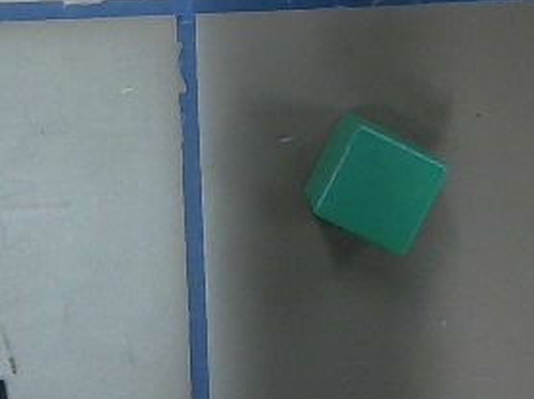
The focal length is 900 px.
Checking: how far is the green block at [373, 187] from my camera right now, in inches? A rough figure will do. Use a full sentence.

The distance from the camera to the green block at [373, 187] is 17 in.

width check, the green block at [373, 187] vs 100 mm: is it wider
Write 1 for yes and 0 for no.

0

